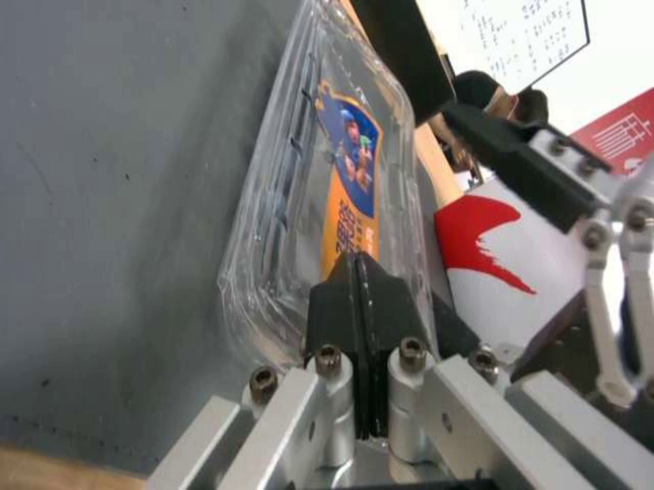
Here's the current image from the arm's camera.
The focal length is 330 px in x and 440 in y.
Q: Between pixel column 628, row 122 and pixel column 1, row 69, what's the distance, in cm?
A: 46.5cm
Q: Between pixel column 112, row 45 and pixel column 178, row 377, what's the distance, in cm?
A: 9.3cm
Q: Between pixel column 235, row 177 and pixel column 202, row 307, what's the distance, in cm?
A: 5.4cm
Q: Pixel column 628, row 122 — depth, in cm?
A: 33.1cm
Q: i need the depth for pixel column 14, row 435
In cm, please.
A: 6.9cm
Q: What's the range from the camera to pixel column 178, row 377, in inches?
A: 4.0in
